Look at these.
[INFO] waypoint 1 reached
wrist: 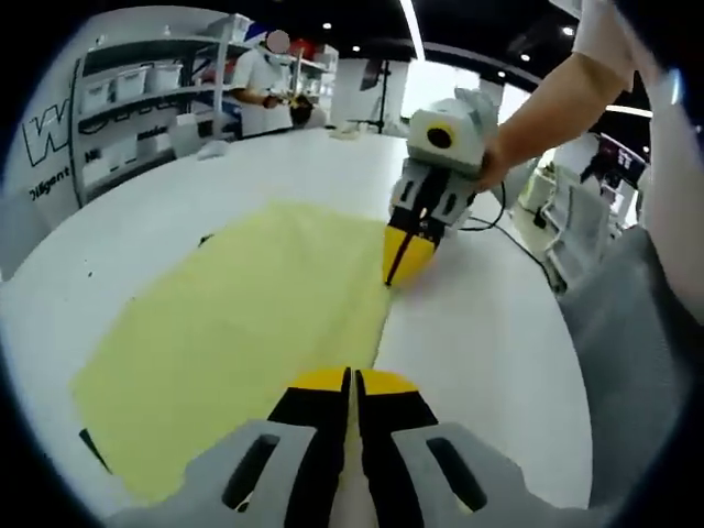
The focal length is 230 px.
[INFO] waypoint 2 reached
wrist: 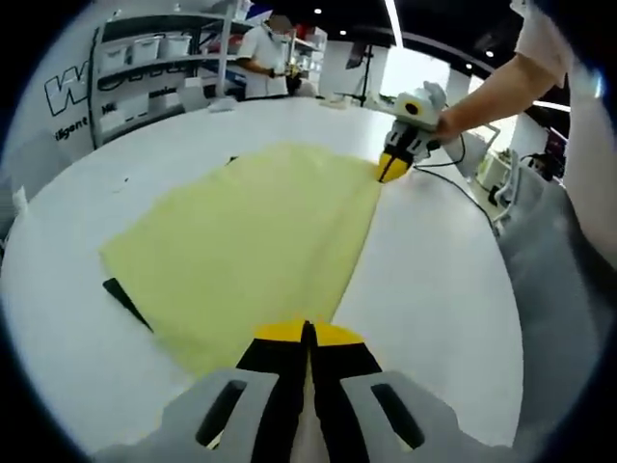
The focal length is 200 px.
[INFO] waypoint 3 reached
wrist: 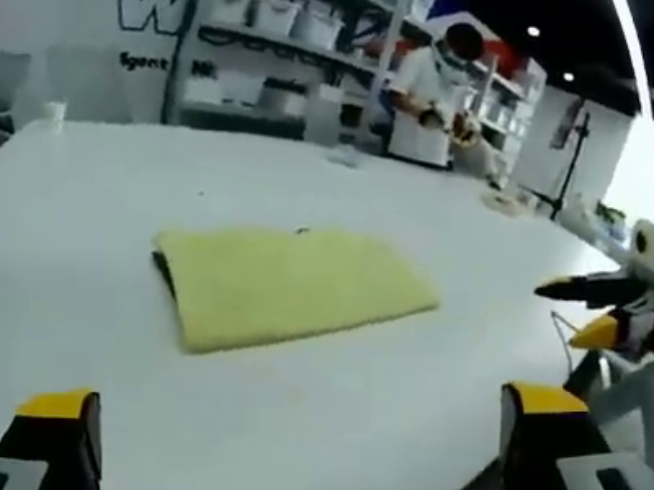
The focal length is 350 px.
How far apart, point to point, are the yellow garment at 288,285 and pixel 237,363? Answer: 150mm
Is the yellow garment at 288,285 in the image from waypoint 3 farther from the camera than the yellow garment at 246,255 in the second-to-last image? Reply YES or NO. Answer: YES
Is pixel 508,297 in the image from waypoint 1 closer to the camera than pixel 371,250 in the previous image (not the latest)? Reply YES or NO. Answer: NO
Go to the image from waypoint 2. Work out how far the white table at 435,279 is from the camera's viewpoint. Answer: 166mm
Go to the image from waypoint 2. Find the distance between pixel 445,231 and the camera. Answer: 230mm
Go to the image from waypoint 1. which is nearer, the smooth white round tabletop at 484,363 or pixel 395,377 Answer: pixel 395,377
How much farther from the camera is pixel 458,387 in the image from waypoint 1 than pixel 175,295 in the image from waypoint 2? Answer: 20mm
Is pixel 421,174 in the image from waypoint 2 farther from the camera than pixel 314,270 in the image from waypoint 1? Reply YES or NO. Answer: YES
